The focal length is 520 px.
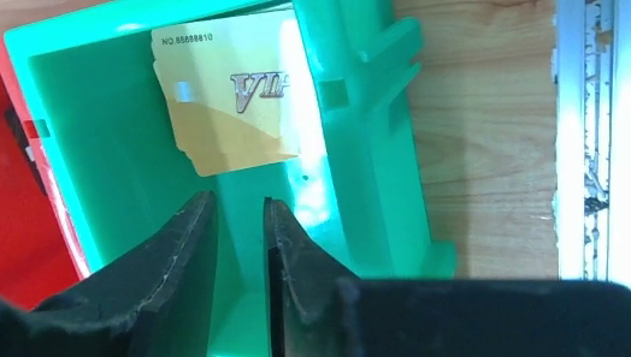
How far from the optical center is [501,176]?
0.657ft

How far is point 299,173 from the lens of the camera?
23.3 centimetres

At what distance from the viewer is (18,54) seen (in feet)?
0.531

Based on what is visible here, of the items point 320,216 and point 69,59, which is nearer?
point 69,59

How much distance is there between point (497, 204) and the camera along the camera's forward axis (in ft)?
0.676

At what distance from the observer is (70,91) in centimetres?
17.6

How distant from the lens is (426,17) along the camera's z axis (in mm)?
185

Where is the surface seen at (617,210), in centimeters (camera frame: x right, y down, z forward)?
(11.6, 1.2, 21.4)

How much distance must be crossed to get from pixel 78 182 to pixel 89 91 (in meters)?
0.034

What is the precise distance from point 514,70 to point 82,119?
0.154 m

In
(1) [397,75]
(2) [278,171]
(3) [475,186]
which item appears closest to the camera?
(1) [397,75]

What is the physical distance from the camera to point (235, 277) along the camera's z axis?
266mm

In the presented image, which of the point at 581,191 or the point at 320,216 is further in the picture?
the point at 320,216

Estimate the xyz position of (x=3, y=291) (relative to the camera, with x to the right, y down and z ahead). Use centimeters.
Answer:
(-17.3, 6.3, 27.3)

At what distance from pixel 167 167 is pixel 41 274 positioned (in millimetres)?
135

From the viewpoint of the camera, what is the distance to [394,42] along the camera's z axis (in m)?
0.150

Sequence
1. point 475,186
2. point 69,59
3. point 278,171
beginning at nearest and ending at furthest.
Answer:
1. point 69,59
2. point 475,186
3. point 278,171

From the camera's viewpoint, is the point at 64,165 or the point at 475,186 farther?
the point at 475,186

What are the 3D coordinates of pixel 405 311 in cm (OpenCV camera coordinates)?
(0.6, 0.8, 3.4)

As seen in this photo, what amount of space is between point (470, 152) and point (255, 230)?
0.359 feet

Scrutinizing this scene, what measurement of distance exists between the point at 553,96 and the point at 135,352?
164mm

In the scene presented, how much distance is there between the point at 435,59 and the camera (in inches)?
7.51

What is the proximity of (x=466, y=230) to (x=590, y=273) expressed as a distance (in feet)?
0.196
